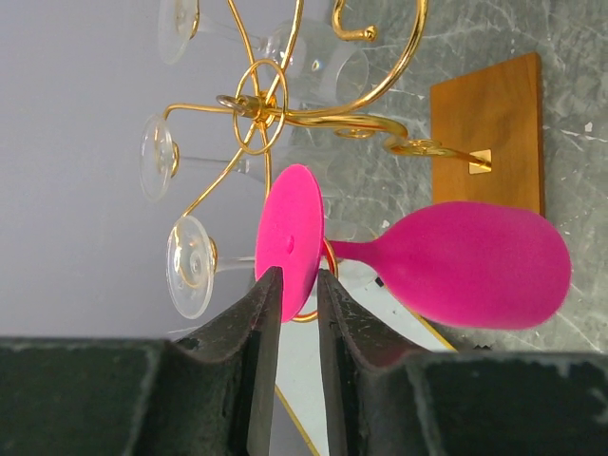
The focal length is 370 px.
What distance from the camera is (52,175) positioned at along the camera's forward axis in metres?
0.498

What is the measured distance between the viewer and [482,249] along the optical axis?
0.481ft

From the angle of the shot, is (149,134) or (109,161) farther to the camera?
(109,161)

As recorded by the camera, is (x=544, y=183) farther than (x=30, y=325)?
No

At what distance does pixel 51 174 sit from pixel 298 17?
0.453 meters

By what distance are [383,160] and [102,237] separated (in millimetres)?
446

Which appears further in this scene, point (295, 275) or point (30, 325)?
point (30, 325)

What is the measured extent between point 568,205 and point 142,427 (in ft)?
1.469

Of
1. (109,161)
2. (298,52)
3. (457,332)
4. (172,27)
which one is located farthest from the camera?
(109,161)

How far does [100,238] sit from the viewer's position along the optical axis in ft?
1.880

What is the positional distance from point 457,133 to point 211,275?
0.347 metres

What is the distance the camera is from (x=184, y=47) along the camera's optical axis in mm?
255

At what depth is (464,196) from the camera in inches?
17.13

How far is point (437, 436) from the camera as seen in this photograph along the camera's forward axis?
0.097ft

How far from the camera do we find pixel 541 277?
0.146 m

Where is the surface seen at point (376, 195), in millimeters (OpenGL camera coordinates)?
(110, 53, -555)

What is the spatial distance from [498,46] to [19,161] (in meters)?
0.602

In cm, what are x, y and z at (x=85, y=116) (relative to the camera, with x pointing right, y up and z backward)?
(-29.1, 15.3, -49.2)

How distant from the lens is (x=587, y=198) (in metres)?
0.362

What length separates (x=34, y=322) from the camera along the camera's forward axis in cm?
56.3

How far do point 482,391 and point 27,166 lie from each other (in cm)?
58.8

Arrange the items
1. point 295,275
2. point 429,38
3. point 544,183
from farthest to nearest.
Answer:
point 429,38, point 544,183, point 295,275

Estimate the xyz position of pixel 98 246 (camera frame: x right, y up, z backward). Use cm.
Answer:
(-31.9, -2.5, -57.6)
